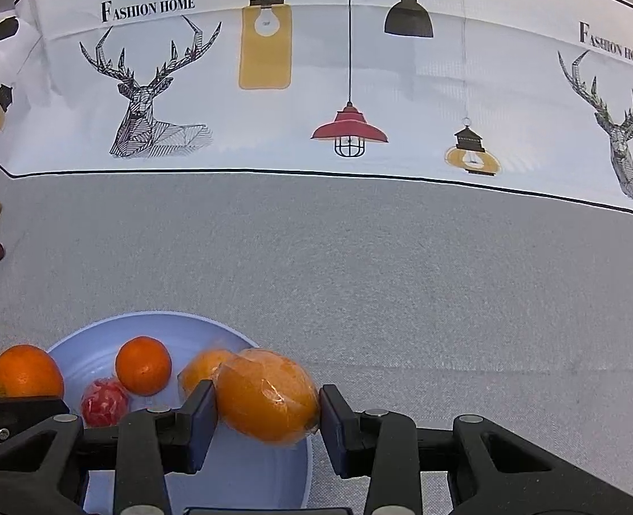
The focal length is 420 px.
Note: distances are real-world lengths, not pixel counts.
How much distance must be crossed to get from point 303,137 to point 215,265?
0.20 metres

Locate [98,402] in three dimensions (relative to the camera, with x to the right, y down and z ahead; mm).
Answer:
(-127, 84, 217)

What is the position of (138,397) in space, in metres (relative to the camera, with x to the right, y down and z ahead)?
(-0.112, 0.088, 0.244)

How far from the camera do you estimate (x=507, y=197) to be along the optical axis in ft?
1.33

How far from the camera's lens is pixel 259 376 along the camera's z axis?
0.13 m

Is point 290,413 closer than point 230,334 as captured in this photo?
Yes

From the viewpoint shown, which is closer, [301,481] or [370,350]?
[301,481]

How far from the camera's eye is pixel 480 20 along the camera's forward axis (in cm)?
43.5

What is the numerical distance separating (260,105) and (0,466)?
0.47 m

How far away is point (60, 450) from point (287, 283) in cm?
25.8

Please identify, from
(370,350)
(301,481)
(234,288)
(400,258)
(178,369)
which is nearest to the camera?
(301,481)

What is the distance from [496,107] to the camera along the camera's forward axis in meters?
0.46

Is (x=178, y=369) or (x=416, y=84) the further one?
(x=416, y=84)

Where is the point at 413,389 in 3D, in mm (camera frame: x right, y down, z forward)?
(64, 83, 261)

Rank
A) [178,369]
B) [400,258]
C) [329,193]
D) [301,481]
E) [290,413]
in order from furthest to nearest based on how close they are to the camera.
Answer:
[329,193] > [400,258] > [178,369] > [301,481] > [290,413]

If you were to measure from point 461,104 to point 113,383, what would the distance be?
453 mm

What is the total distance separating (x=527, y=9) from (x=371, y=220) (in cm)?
36.2

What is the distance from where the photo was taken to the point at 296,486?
19.8cm

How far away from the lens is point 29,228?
0.37 metres

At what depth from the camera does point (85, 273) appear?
325 millimetres

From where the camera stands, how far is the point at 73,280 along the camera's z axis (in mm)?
319

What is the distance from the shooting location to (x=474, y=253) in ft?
1.14

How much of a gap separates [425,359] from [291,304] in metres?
0.10
